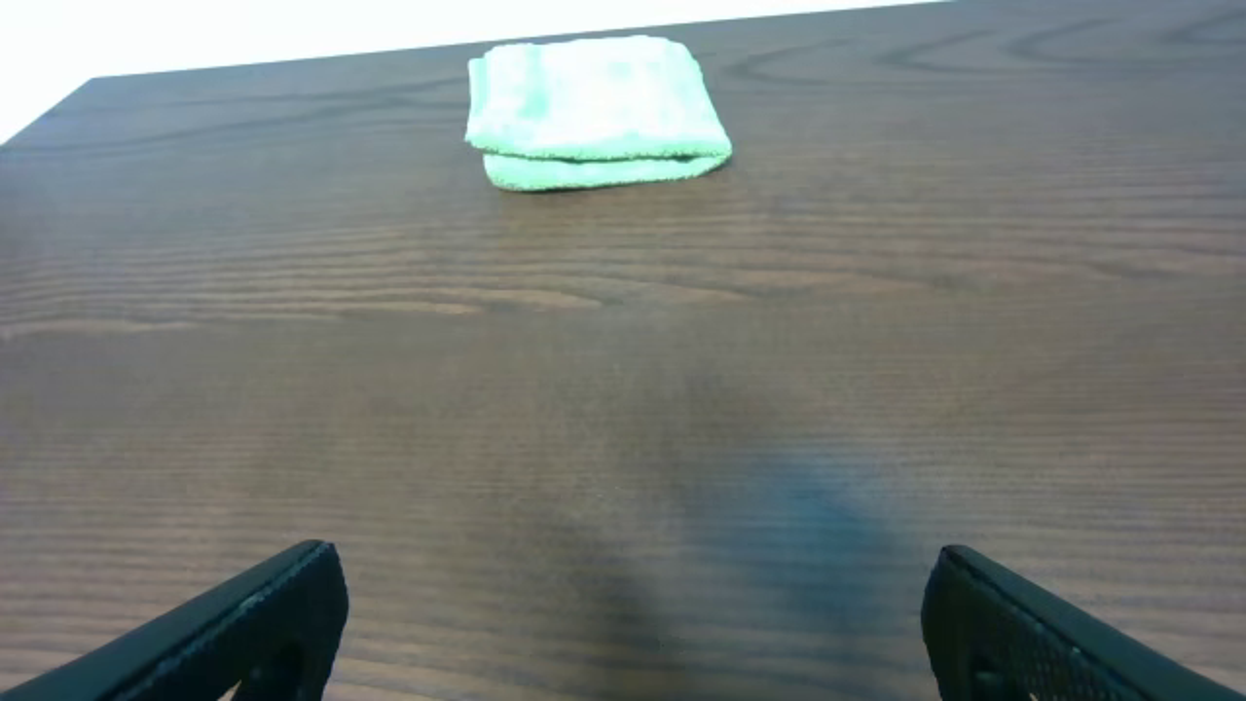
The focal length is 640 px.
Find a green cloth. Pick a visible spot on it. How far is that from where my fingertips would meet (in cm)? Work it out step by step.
Where the fingertips would meet: at (621, 575), depth: about 9.5 cm
Green cloth: at (590, 117), depth: about 37.5 cm
Ahead = object depth - fingertip depth = 37.5 - 9.5 = 28.0 cm
Right of the fingertips: about -2.1 cm
Down from the fingertips: about -17.3 cm
Straight-line distance = sqrt(ahead^2 + right^2 + down^2) = sqrt(28.0^2 + (-2.1)^2 + (-17.3)^2) = 33.0 cm
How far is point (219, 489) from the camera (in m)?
0.264
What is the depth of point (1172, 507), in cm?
21.8
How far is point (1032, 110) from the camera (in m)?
0.400
